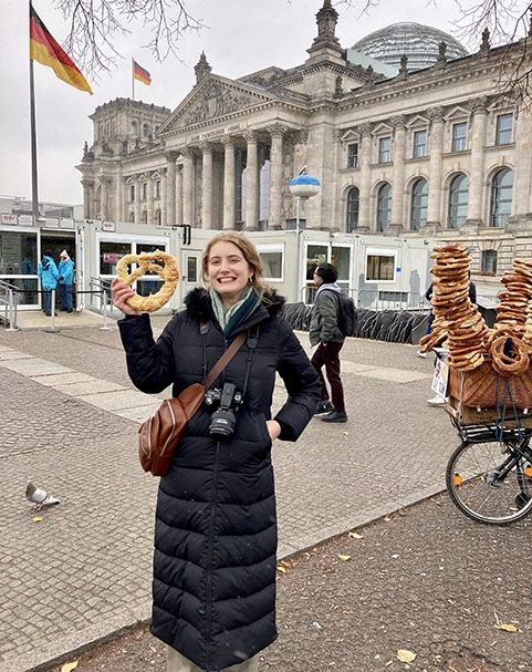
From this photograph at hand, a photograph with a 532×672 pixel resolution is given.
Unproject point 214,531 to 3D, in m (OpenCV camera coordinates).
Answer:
(-0.20, 0.75, 2.32)

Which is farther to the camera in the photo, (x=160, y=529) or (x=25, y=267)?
(x=25, y=267)

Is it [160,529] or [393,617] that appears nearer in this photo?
[160,529]

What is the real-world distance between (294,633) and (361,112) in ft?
203

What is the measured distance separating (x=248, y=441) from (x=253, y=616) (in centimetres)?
68

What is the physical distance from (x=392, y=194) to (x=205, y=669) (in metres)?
59.4

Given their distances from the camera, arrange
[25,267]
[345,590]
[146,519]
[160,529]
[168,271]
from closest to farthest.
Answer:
[160,529] → [168,271] → [345,590] → [146,519] → [25,267]

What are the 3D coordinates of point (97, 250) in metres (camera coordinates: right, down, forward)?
(-5.90, -2.99, 21.17)

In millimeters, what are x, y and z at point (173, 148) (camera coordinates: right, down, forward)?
(-11481, -23098, 74562)

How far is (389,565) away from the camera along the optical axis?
4.05 metres

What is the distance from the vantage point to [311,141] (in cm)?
6244

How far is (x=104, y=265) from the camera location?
21.5m

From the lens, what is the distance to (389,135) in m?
58.6

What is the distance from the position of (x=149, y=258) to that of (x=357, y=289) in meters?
22.2

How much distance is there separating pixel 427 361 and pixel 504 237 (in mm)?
38973

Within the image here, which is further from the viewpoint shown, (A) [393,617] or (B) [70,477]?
(B) [70,477]

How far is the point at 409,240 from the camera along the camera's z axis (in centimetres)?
2842

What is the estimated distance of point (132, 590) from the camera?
141 inches

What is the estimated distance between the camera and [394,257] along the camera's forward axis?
2703 cm

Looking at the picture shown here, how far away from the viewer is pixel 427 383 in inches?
438

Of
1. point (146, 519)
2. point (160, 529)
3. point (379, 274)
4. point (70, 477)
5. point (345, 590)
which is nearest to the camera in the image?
point (160, 529)

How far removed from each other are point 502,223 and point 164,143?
46041 mm

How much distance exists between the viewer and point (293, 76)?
6731 cm
